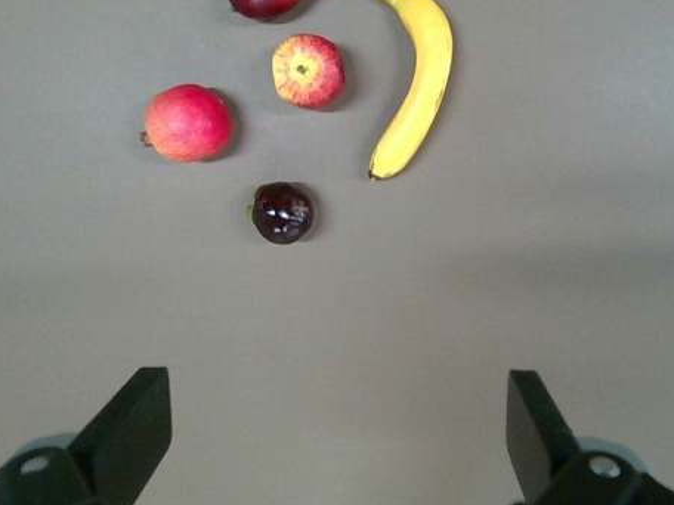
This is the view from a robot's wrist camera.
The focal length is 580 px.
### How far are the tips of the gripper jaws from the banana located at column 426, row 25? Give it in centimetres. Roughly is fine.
Close to 43 centimetres.

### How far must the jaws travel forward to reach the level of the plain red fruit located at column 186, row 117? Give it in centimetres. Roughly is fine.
Looks like 37 centimetres.

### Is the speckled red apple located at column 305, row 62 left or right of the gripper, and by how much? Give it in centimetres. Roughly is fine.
Best guess: 5 centimetres left.

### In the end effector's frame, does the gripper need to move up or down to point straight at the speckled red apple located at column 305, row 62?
In the tool frame, pointing straight at the speckled red apple located at column 305, row 62 requires the gripper to move up.

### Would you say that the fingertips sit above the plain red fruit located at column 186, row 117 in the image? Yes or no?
No.

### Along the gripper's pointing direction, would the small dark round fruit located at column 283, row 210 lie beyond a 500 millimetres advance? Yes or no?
No.

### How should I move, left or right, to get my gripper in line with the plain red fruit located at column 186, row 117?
It's left for the plain red fruit located at column 186, row 117.

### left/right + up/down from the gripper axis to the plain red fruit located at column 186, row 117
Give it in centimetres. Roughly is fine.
Aligning the claw with the plain red fruit located at column 186, row 117 in the tool frame takes 16 centimetres left and 9 centimetres up.

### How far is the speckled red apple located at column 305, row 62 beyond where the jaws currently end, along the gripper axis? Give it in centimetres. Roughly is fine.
37 centimetres in the pointing direction.

